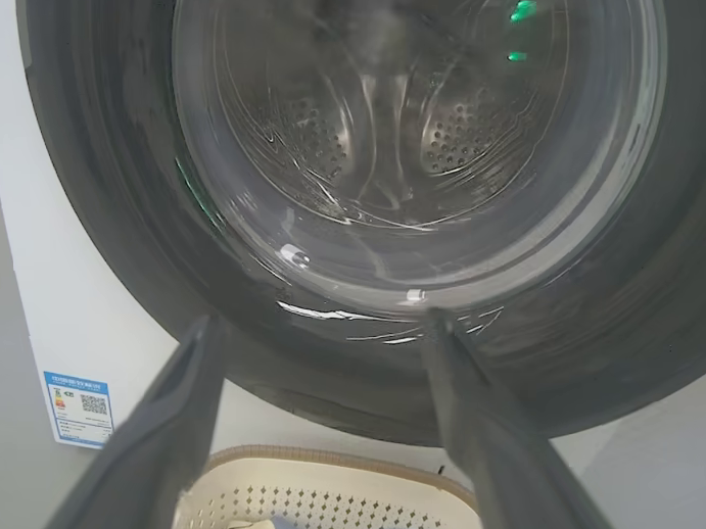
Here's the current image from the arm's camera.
1. what depth is the point at 389,527 at
Give it in centimeters. No need to be exact.
About 50 cm
2. For this image, determine the depth of the point at 268,162. Give it in centimeters. No need to be exact.
About 41 cm
3. How far does the point at 472,237 lie from the point of view of this shot, in centimeters? No need to be exact.
About 42 cm
4. Which one is less deep in the scene, the point at 230,255 or the point at 296,512?
The point at 230,255
